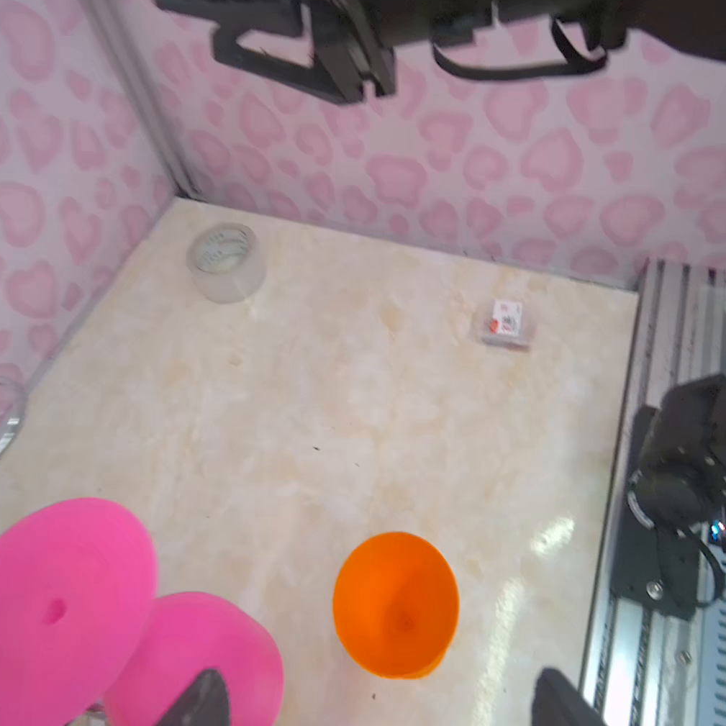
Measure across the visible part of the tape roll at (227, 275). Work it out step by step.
True size ≈ 11.4 cm
Edge pixels: (213, 226), (238, 300)
Size in pixels = √((238 - 213)² + (300 - 226)²) = 78 px
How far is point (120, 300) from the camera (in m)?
0.692
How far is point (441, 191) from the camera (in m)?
0.672
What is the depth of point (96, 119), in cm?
66.2
